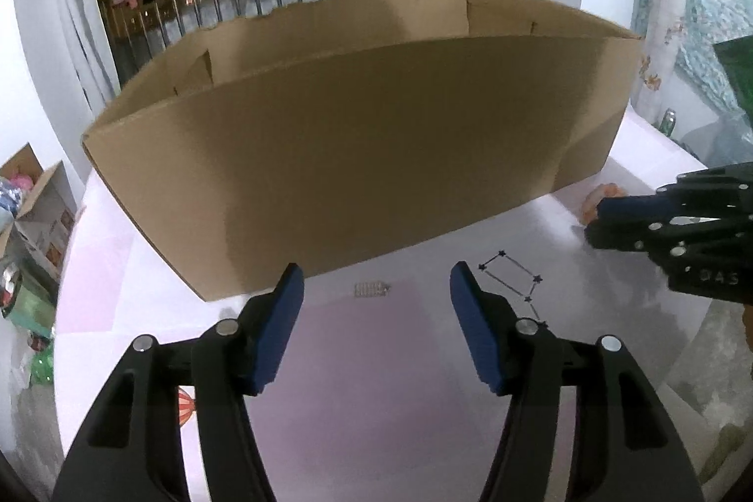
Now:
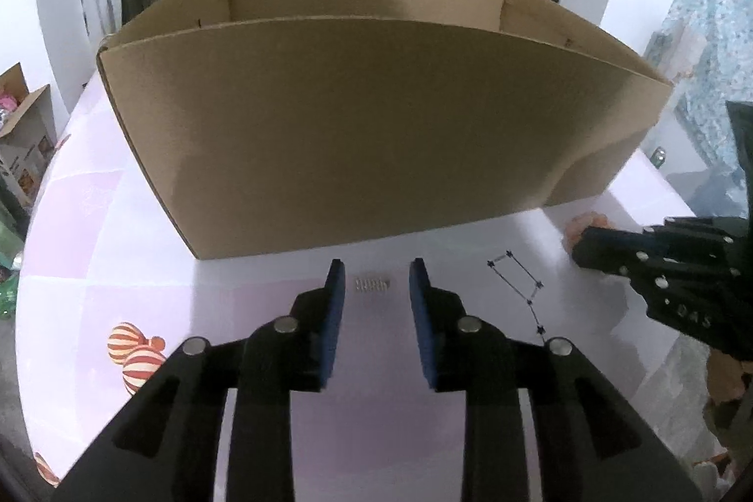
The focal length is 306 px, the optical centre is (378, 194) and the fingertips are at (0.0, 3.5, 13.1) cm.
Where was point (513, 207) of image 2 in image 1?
[519, 198]
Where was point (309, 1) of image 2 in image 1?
[276, 49]
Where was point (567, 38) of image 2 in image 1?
[531, 23]
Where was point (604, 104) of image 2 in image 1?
[585, 79]
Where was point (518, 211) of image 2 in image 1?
[527, 201]
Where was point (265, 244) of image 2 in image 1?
[264, 280]
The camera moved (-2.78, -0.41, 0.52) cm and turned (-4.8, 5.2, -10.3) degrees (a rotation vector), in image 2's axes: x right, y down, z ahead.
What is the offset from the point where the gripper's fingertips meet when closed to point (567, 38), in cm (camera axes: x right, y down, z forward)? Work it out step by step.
Same point in image 1: (531, 23)
Lens distortion: too large to triangulate
Depth ≈ 21.4 cm
Right of the camera ≈ 17.4 cm
Down from the camera ≈ -14.4 cm
From the fingertips = (right, down, depth) - fingertips = (17.4, -14.4, 21.4) - (0.0, 3.5, 13.1) = (17.4, -17.9, 8.3) cm
Between the fingers? no
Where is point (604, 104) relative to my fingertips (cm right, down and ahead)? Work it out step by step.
Same point in image 1: (585, 79)
Lens distortion: too large to triangulate
Depth ≈ 12.2 cm
Right of the camera ≈ 11.8 cm
Down from the camera ≈ -4.7 cm
From the fingertips = (right, down, depth) - fingertips = (11.8, -4.7, 12.2) - (0.0, 3.5, 13.1) = (11.8, -8.2, -0.9) cm
Between the fingers? no
